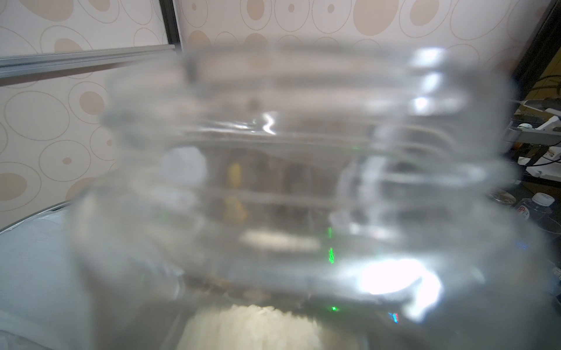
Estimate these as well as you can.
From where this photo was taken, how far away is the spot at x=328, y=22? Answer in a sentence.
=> Relative to the camera, the spot at x=328, y=22 sits at a depth of 0.553 m.
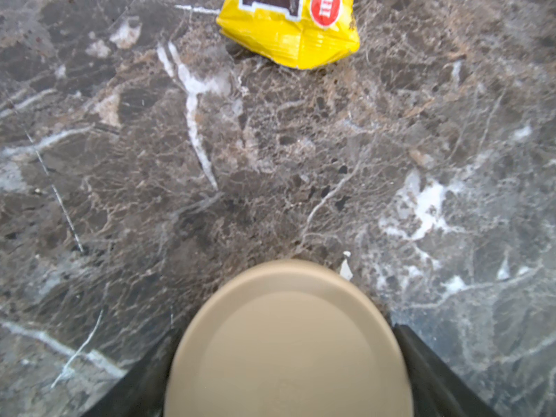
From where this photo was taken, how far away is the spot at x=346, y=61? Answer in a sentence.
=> Relative to the camera, the spot at x=346, y=61 sits at a depth of 0.109 m.
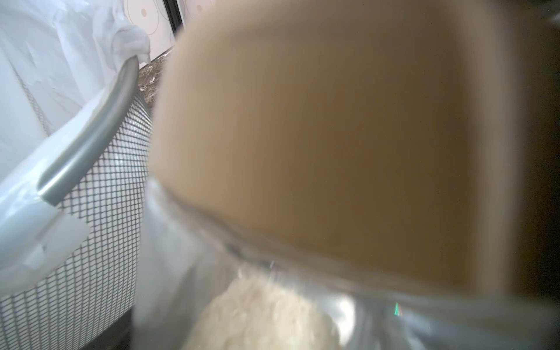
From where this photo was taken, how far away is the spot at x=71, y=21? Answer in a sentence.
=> Relative to the camera, the spot at x=71, y=21 sits at a depth of 0.136 m.
